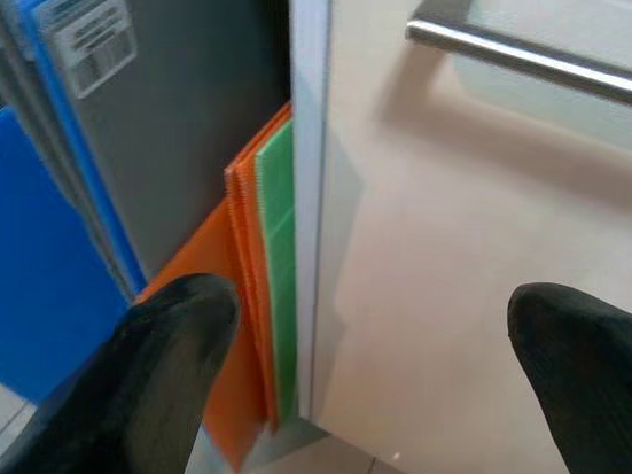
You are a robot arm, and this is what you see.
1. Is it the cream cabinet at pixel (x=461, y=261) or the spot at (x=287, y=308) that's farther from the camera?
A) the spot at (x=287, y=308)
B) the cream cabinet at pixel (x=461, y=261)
A
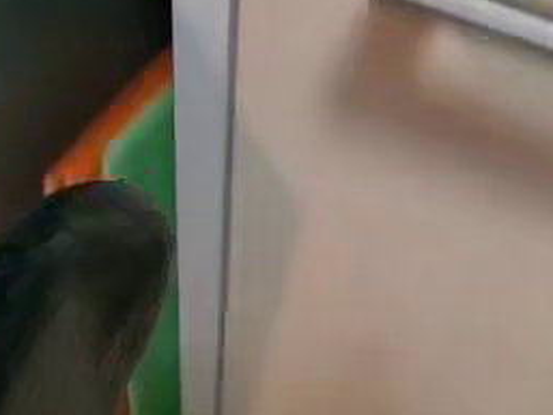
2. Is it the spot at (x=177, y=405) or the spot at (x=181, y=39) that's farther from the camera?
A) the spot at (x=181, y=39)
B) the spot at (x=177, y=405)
B
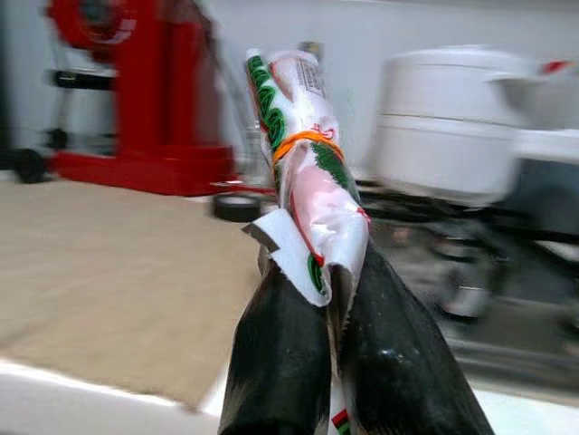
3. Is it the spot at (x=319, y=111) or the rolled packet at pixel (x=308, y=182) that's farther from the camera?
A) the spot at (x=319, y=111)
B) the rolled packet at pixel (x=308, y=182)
A
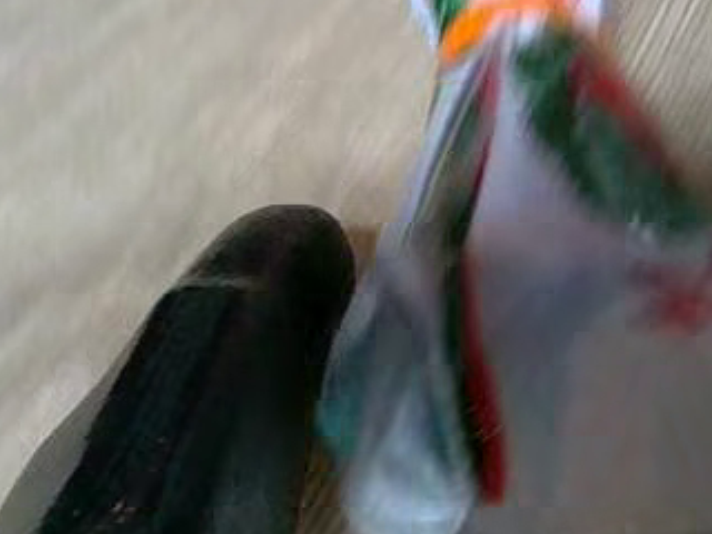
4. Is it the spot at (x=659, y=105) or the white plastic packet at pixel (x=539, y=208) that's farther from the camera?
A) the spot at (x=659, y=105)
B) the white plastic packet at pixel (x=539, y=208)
A
